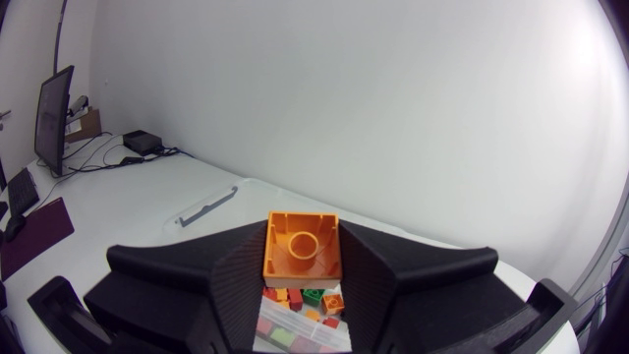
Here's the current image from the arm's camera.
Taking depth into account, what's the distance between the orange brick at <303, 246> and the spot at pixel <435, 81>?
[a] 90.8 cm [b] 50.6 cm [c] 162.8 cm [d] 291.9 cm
[b] 50.6 cm

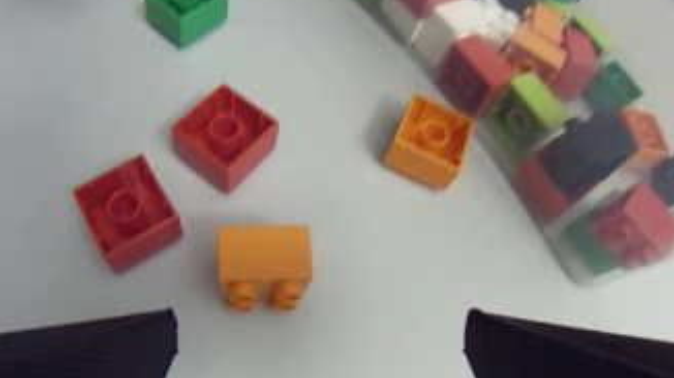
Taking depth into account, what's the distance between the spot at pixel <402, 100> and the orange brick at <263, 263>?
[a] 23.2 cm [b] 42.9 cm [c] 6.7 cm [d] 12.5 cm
[d] 12.5 cm

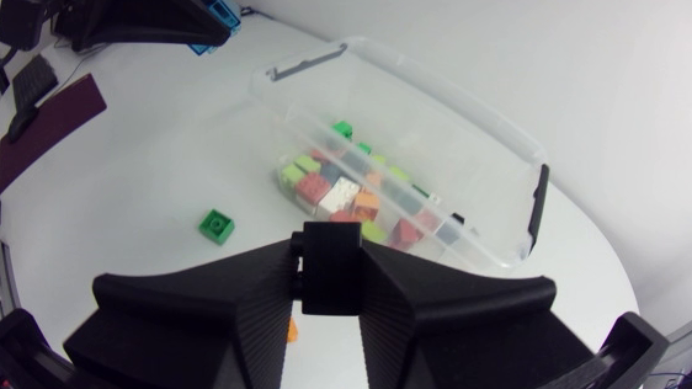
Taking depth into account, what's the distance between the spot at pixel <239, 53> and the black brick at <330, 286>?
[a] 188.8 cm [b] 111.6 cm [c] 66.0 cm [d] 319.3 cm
[c] 66.0 cm

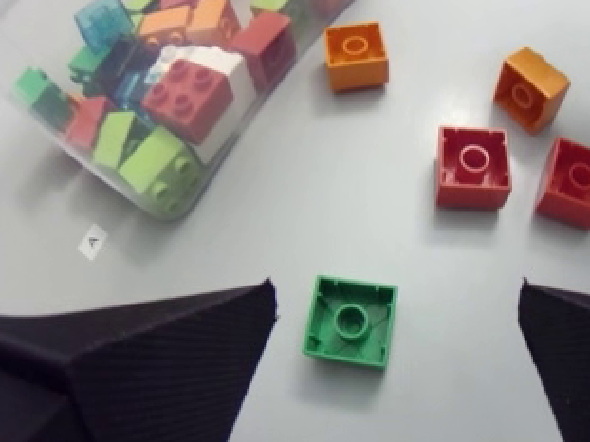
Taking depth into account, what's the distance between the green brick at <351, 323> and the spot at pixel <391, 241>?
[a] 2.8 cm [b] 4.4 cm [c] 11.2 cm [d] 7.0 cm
[b] 4.4 cm

